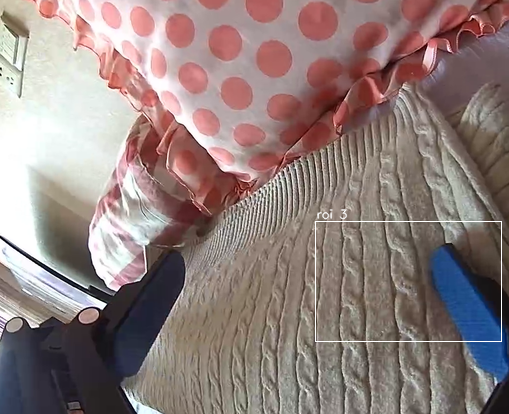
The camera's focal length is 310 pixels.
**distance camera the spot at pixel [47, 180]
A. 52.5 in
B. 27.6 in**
B

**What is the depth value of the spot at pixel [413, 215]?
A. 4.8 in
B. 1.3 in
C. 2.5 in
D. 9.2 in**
A

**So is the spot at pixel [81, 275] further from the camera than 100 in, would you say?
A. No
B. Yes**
A

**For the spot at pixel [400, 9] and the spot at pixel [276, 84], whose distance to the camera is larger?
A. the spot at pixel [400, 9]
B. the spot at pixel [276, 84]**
B

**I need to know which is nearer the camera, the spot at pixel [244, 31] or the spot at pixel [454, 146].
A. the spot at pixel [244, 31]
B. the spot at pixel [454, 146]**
B

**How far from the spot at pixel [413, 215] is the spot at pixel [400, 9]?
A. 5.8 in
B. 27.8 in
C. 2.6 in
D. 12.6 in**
A

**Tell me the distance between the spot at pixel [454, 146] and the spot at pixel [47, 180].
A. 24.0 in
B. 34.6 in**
B

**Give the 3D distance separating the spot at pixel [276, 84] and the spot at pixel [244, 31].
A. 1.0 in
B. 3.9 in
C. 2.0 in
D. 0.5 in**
C

